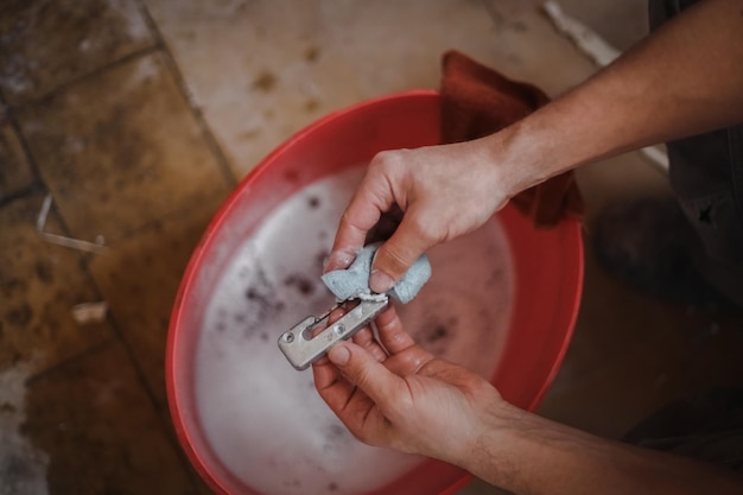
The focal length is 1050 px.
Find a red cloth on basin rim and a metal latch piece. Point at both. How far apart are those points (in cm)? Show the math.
Red cloth on basin rim: at (493, 113), depth ≈ 100.3 cm
Metal latch piece: at (330, 335), depth ≈ 88.2 cm
Gap across the image ≈ 25.2 cm
Depth gap = 100.3 − 88.2 = 12.1 cm
Total distance = √(gap across the image² + depth gap²) = √(25.2² + 12.1²) = 28.0 cm
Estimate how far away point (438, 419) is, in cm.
81.9
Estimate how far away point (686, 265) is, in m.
1.122
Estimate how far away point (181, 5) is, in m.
1.235
